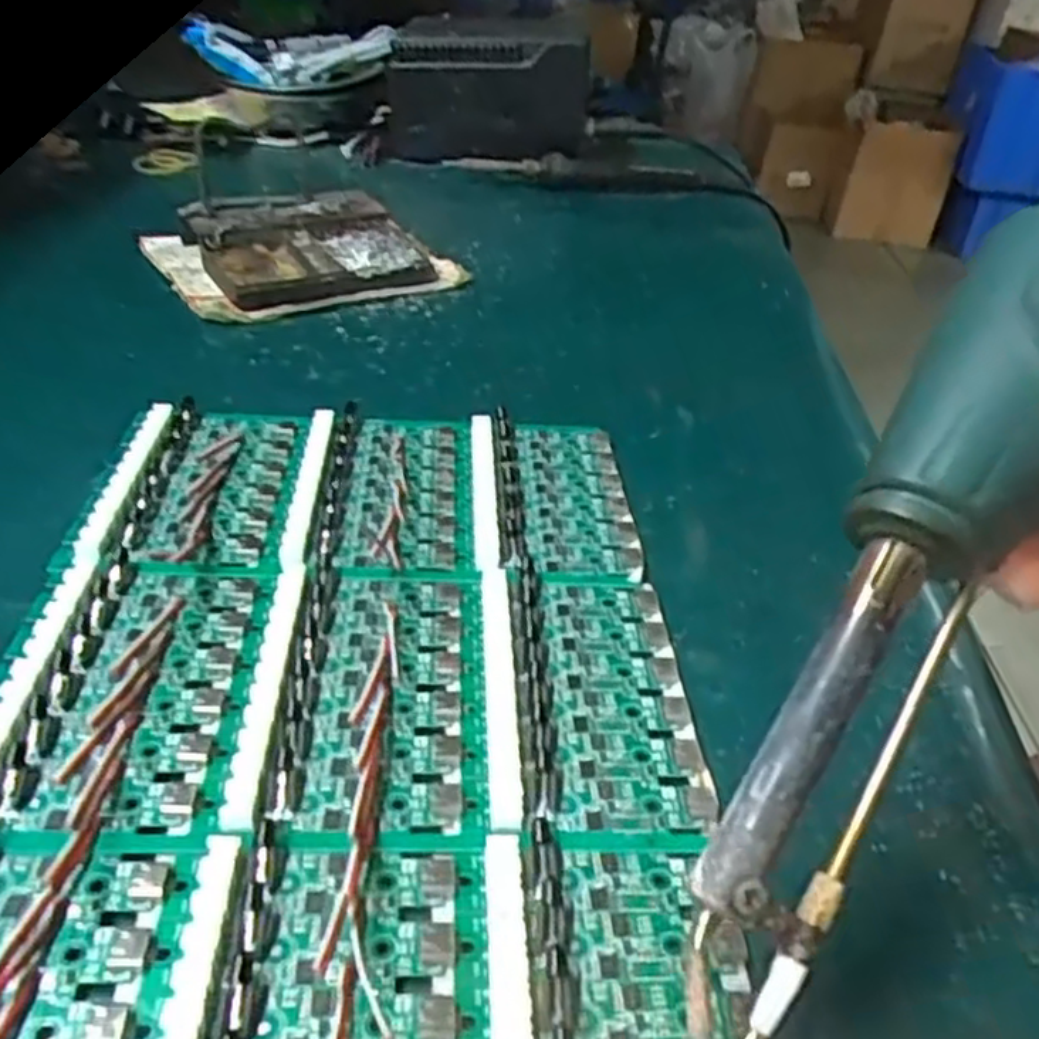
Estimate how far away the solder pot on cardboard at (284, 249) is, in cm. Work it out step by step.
Opposite edges: (163, 279), (452, 260)
Actual size ~ 16.3 cm
Size in pixels = sqrt((452 - 163)**2 + (279 - 260)**2) = 290 px
Focal length ~ 930 px
Depth = focal length * actual size / size in pixels = 930 * 16.3 / 290 = 52.3 cm
